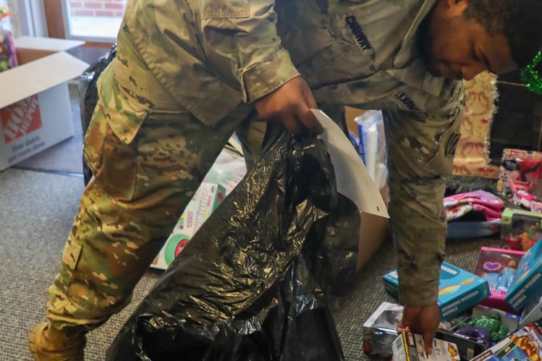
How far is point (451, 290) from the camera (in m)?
1.875
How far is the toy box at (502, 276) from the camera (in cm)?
210.5
